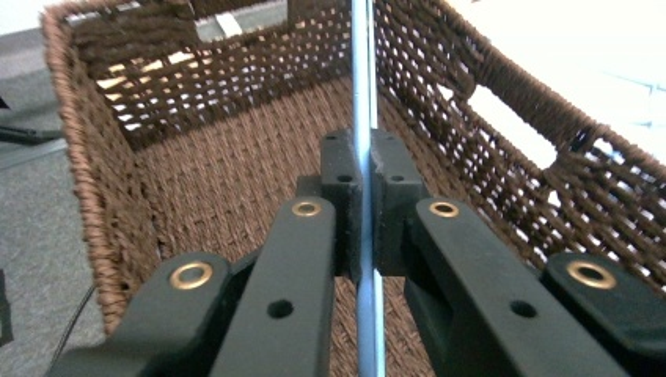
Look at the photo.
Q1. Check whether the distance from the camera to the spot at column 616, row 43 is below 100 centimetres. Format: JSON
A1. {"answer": true}

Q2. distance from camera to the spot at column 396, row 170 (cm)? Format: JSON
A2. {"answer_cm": 9.1}

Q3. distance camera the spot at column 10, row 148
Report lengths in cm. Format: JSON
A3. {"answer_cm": 109.4}

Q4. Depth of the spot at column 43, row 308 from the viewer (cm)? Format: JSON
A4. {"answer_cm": 84.5}

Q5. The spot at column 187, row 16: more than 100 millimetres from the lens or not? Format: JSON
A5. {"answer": true}

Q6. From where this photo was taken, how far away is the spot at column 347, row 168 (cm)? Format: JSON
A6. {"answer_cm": 9.3}

